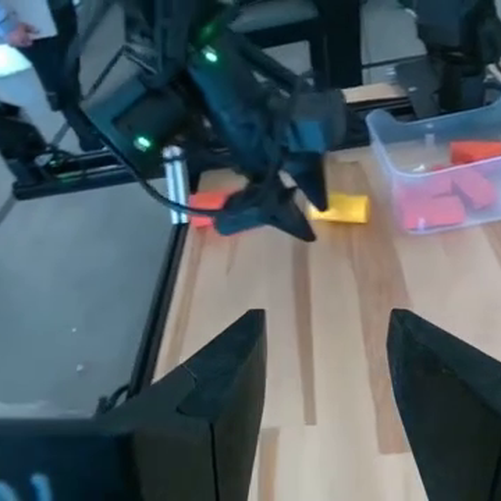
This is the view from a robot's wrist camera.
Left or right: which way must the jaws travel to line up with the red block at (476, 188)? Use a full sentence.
With respect to the fingers, the red block at (476, 188) is located on the right.
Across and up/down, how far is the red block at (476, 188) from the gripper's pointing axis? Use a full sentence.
To center the red block at (476, 188) on the tool axis, the gripper moves 169 millimetres right and 36 millimetres down.
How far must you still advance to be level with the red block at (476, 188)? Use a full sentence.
Measured along the approach axis, the fingertips are short of the red block at (476, 188) by 322 millimetres.
